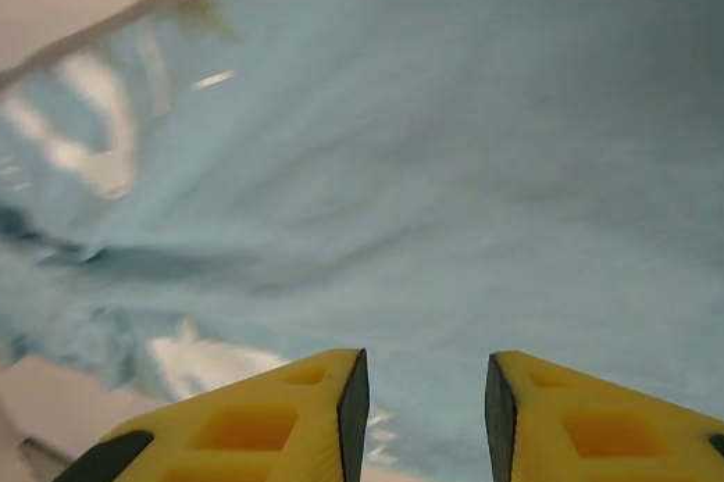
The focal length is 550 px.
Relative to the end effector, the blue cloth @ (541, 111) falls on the right.
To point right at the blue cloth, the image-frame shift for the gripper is up.
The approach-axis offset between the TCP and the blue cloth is 2.4 inches.
